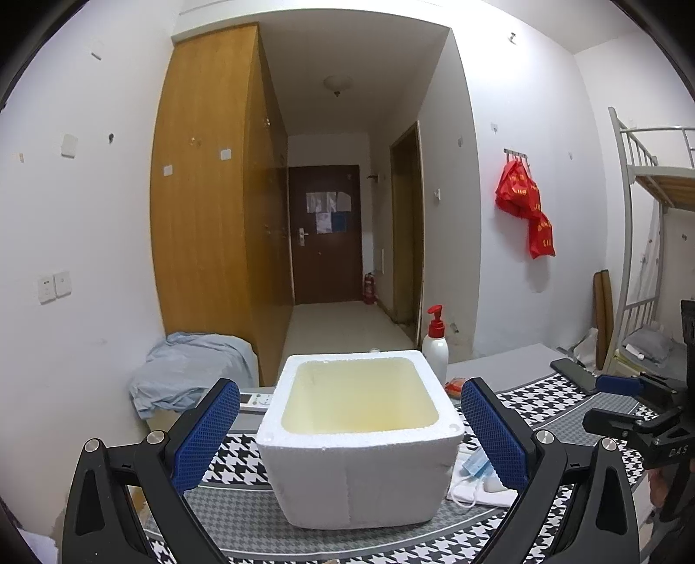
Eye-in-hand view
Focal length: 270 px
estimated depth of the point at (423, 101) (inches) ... 65.9
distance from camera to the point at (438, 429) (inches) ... 7.8
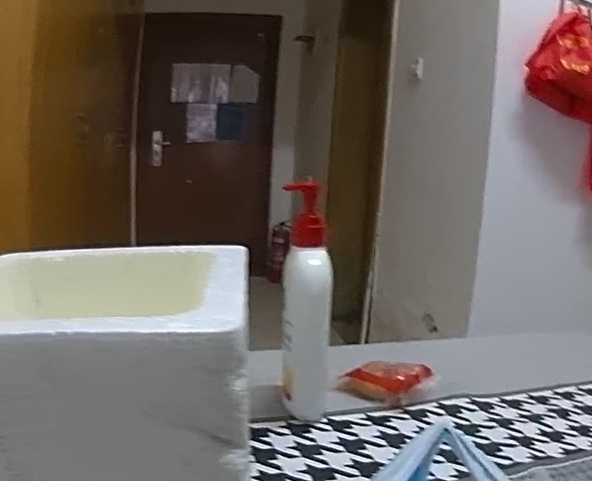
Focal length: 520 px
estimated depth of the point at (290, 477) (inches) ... 13.4
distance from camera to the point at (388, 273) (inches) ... 83.8
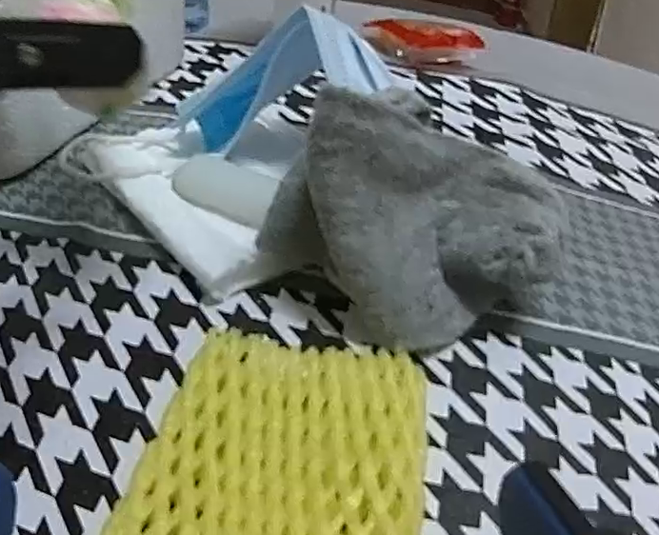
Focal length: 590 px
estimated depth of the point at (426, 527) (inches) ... 5.5
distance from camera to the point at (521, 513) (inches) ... 3.9
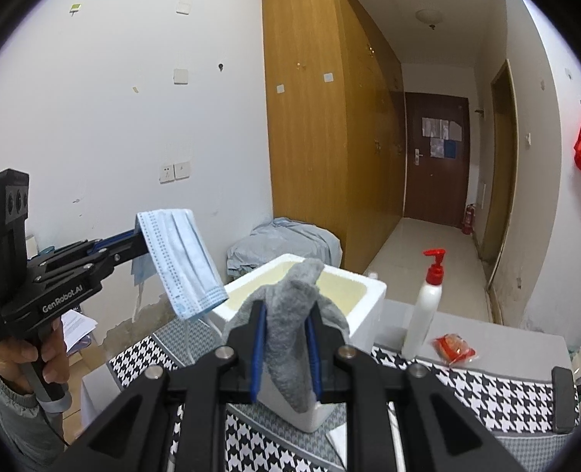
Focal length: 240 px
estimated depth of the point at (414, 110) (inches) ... 112.8
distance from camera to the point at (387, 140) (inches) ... 83.2
